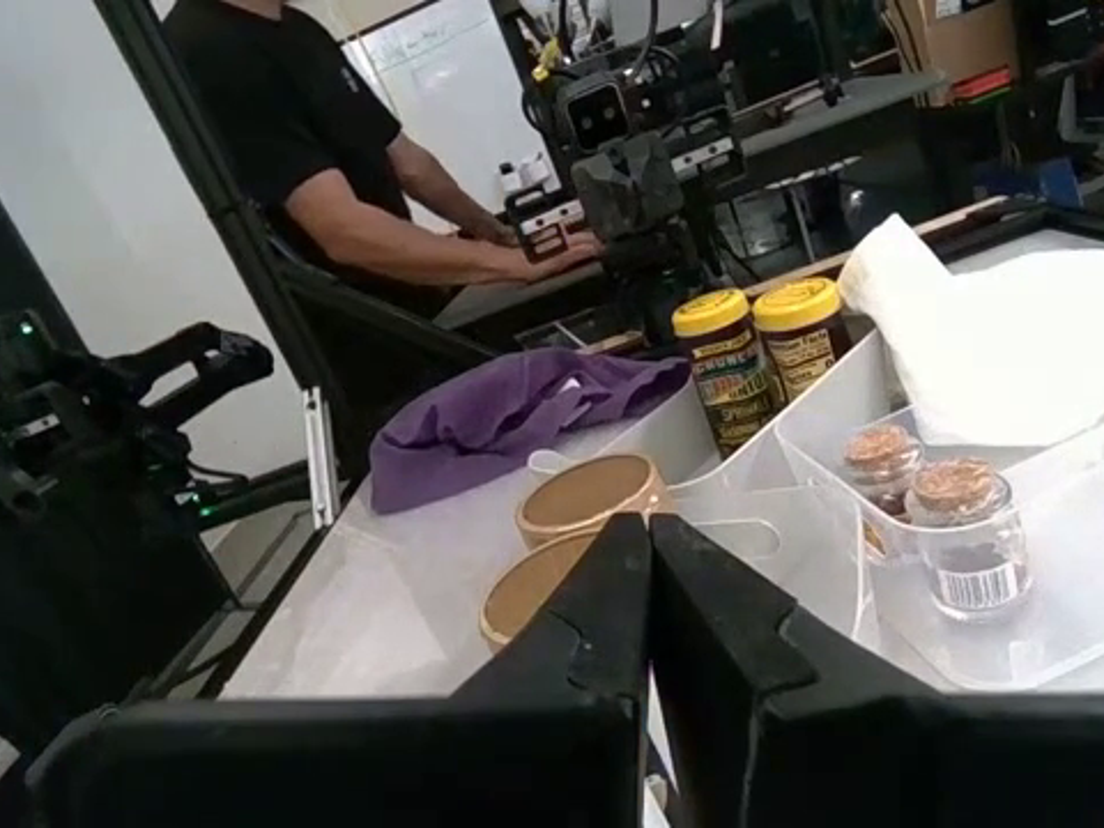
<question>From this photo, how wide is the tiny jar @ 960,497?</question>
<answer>About 4.0 cm, judging by the image.</answer>
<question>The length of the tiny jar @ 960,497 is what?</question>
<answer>Somewhere around 6.9 cm.</answer>
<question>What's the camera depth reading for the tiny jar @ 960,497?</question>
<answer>About 28.9 cm from the camera.</answer>
